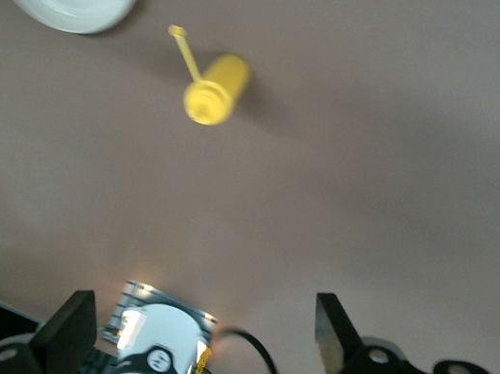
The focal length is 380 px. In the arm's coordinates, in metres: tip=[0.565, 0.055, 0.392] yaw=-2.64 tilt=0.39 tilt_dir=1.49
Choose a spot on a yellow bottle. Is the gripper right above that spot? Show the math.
Yellow bottle: at (213, 94)
Spot straight below the gripper: (287, 87)
Gap right in the picture: about -0.063 m
Gap up in the picture: about 0.026 m
Picture right, in the arm's axes = (cos(yaw), sin(yaw)) = (cos(-2.64), sin(-2.64)) = (-0.877, -0.481)
Picture up, in the arm's axes = (-sin(yaw), cos(yaw)) = (0.481, -0.877)
Move = gap right * picture right + gap up * picture up = -0.063 * (-0.877, -0.481) + 0.026 * (0.481, -0.877) = (0.068, 0.008) m
Goal = tip + move = (0.565, 0.055) + (0.068, 0.008) = (0.633, 0.063) m
Length of the move = sqrt(0.068^2 + 0.008^2) = 0.068 m
Lined up (within 0.02 m)? 0.068 >= 0.02, so no
